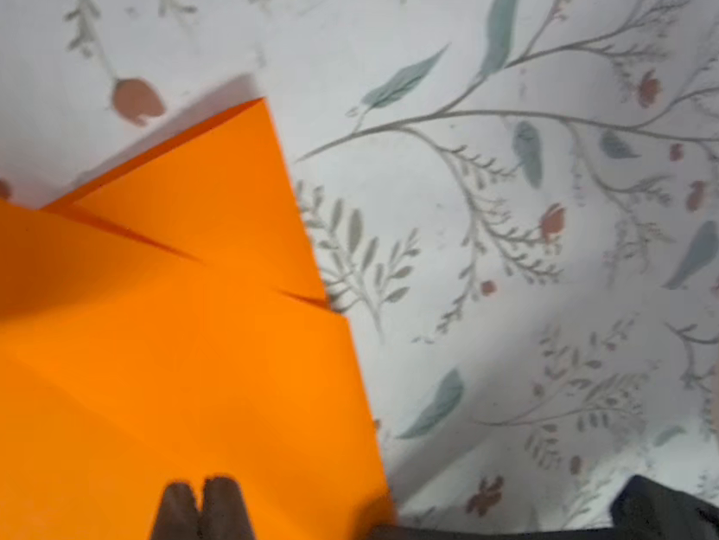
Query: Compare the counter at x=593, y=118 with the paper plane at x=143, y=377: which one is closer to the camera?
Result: paper plane
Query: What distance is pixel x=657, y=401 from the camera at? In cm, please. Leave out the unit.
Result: 29.0
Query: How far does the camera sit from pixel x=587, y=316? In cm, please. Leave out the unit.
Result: 24.0
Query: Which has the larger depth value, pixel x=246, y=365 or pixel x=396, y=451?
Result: pixel x=396, y=451
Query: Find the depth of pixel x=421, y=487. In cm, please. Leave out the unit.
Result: 21.4
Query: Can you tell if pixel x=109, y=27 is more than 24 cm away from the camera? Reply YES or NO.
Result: NO
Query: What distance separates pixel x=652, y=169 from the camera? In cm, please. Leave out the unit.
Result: 23.4
